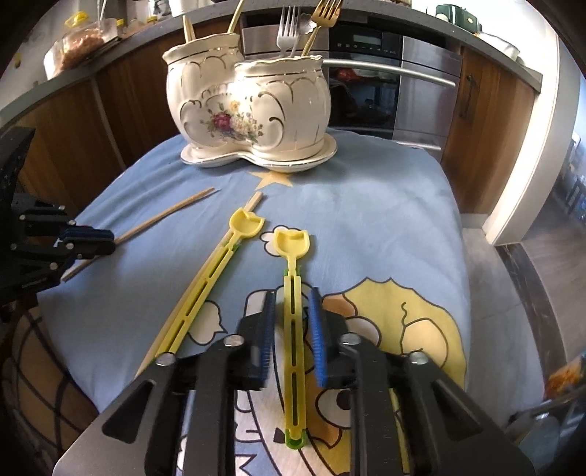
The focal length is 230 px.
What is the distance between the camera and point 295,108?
0.525 ft

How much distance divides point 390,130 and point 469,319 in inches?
23.26

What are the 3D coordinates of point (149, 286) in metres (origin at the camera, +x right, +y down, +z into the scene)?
(-0.105, 0.033, 0.139)

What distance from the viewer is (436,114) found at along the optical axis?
48.0 cm

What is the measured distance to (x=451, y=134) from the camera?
520 mm

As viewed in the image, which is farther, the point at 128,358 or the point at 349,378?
the point at 128,358

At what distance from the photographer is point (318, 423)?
83 mm

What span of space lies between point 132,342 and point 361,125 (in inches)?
25.48

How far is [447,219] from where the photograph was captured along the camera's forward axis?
0.548 feet

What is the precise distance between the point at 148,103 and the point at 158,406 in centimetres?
69.5

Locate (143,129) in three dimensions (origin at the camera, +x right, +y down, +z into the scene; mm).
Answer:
(-447, -335, 500)

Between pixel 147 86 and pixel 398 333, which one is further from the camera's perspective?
pixel 147 86

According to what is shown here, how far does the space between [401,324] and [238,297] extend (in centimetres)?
10.0

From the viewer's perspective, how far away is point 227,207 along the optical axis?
0.192m

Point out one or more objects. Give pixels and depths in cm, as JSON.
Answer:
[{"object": "yellow scoop", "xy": [293, 293], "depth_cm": 13.3}, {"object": "holder", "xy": [249, 110], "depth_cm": 16.5}]

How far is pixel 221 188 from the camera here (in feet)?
0.700

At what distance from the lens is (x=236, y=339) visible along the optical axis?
79 mm

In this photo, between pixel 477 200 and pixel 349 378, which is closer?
pixel 349 378
